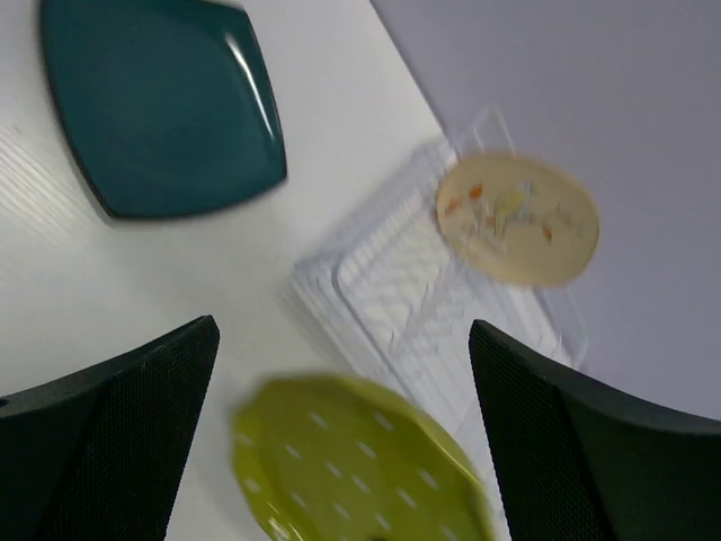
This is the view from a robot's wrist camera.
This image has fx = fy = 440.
Relative to my fingertips, how far to the side is the glossy dark teal plate at (161,90) in m? Digits only. Positive means left.
Answer:
0.166
Side offset from my fingertips to the lime-green dotted plate at (339,461) in m? Digits only. Use signs: + is left.
Answer:
0.007
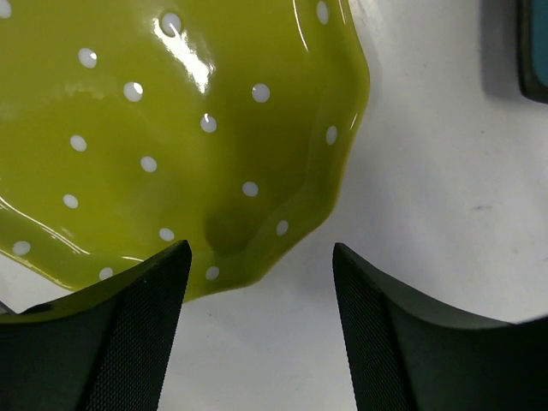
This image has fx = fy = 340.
Relative to my fingertips, how far to the side is the lime-green dotted plate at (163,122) in m? Digits only. Count left as positive.
Answer:
0.042
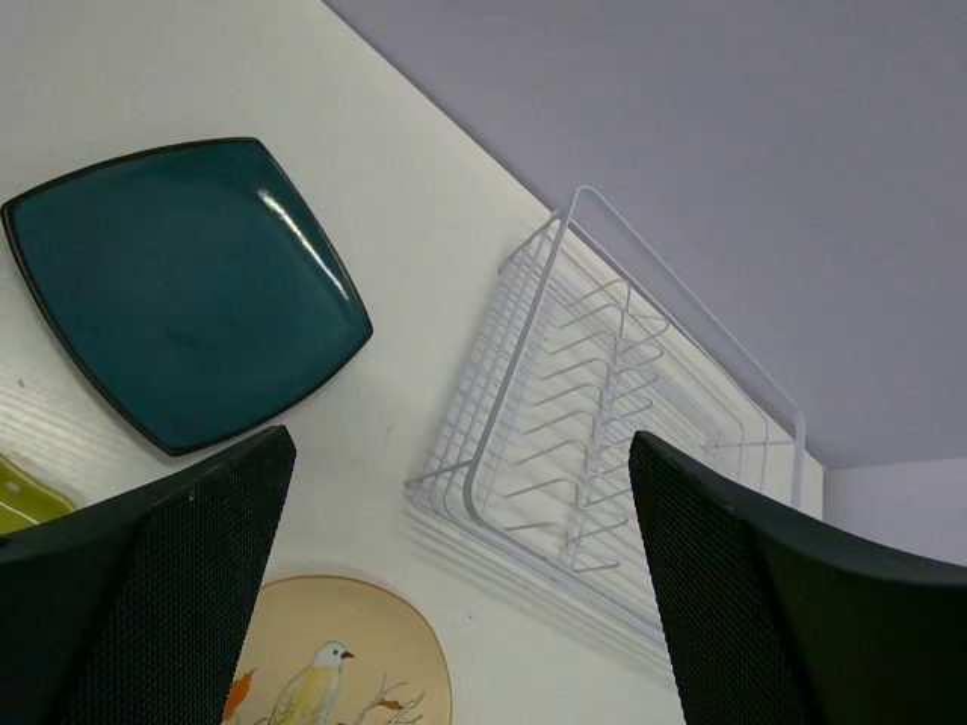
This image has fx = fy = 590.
Relative to my fingertips, how far to the side is the dark teal square plate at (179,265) in m? Digits only. Positive means left.
Answer:
0.192
